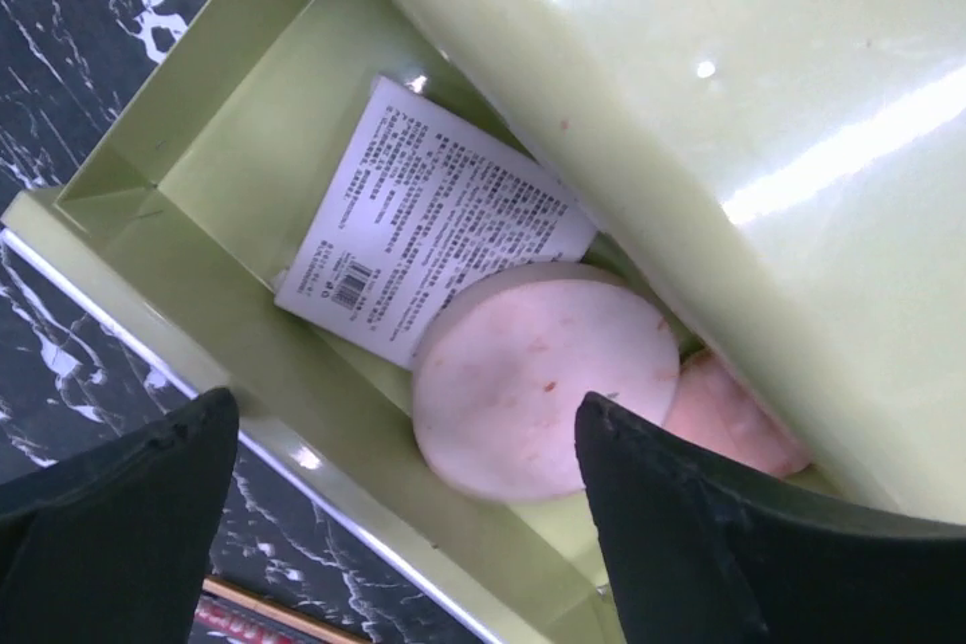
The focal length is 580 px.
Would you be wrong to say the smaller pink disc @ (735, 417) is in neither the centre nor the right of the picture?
yes
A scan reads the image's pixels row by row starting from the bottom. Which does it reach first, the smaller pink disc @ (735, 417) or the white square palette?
the smaller pink disc
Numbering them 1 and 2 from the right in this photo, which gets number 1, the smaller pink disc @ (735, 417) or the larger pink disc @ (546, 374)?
the smaller pink disc
